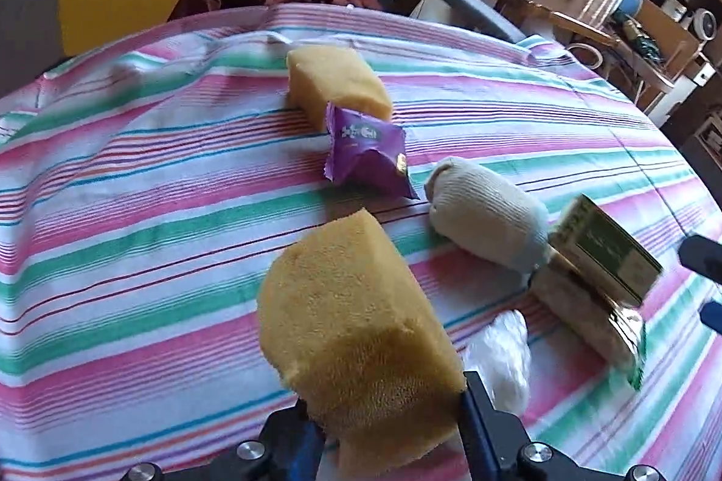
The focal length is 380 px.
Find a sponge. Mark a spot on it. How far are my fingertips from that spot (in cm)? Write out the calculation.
Where the fingertips would meet: pixel (391, 378), depth: about 13.1 cm
Sponge: pixel (354, 335), depth: about 8.3 cm
Forward = object depth - fingertip depth = 8.3 - 13.1 = -4.8 cm
Right of the fingertips: about -0.8 cm
Down from the fingertips: about -2.3 cm
Distance = sqrt(forward^2 + right^2 + down^2) = sqrt((-4.8)^2 + (-0.8)^2 + (-2.3)^2) = 5.4 cm
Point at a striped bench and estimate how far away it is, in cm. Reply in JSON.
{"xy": [109, 244], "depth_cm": 15.7}
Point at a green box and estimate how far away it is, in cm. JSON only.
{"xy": [607, 244], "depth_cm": 19.7}
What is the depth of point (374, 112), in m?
0.234
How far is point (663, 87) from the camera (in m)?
1.169
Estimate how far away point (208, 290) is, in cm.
16.6
